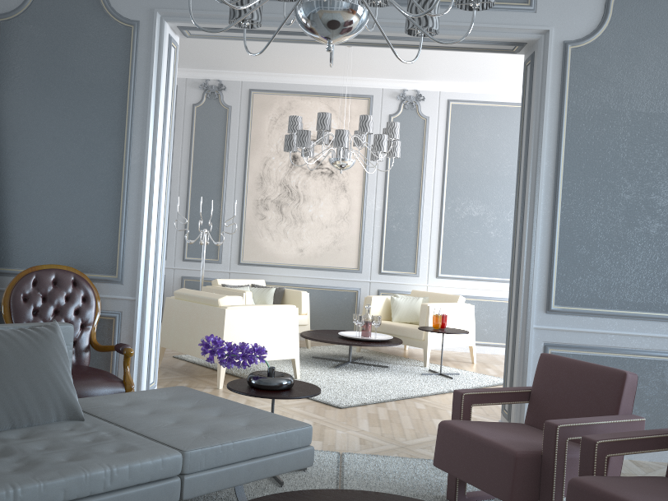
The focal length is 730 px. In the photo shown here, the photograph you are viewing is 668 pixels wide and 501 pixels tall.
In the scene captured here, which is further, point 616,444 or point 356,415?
point 356,415

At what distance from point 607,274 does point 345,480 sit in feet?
5.89

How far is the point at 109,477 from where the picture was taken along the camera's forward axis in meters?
2.04

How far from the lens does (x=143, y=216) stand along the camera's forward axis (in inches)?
155

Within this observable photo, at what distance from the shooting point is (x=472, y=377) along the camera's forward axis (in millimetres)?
6035

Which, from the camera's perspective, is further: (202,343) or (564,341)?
(564,341)

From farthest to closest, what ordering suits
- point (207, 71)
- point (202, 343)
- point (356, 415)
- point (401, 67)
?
point (207, 71) → point (401, 67) → point (356, 415) → point (202, 343)

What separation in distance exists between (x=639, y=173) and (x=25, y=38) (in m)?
3.40

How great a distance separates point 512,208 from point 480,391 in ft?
15.6

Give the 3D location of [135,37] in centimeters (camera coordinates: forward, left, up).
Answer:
(393, 108, 116)

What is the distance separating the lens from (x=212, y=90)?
757cm

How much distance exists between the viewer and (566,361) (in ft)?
10.0

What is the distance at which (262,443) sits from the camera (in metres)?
2.49

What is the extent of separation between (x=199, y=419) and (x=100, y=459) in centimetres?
58

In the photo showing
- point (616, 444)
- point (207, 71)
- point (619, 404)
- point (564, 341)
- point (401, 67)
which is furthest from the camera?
point (207, 71)

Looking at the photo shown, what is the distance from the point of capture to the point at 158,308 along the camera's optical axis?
13.7ft

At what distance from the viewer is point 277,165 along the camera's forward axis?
24.9 feet

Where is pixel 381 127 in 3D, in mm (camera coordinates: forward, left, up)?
(7557, -487, 1277)

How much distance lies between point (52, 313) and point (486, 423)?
220 cm

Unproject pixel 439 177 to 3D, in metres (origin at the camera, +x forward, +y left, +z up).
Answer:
(7.55, -1.09, 0.75)

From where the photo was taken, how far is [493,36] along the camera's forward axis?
3.92 m

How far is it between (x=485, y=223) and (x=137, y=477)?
5915mm

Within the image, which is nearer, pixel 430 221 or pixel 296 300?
pixel 296 300
